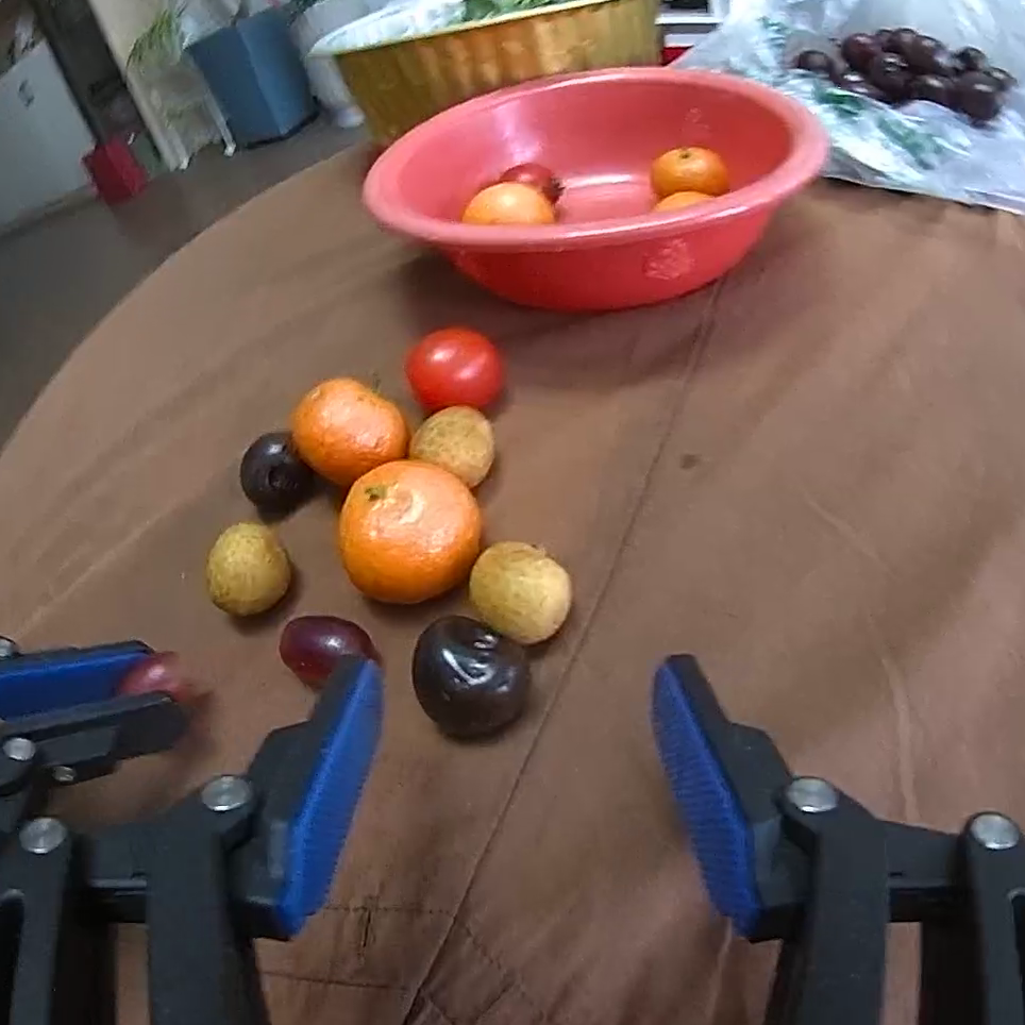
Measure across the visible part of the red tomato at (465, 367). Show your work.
Real size ≈ 3.2 cm
Edge pixels: (405, 370), (502, 366)
Apparent size = √((502 - 405)² + (370 - 366)²) = 97 px
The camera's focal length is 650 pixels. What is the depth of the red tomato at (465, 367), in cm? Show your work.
Distance = focal length · real size / apparent size = 650 · 3.2 / 97 = 21.4 cm
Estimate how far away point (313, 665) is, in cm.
16.4
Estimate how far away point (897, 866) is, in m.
0.064
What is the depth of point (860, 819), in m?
0.067
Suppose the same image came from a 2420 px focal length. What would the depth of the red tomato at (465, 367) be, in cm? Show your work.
Distance = focal length · real size / apparent size = 2420 · 3.2 / 97 = 79.8 cm
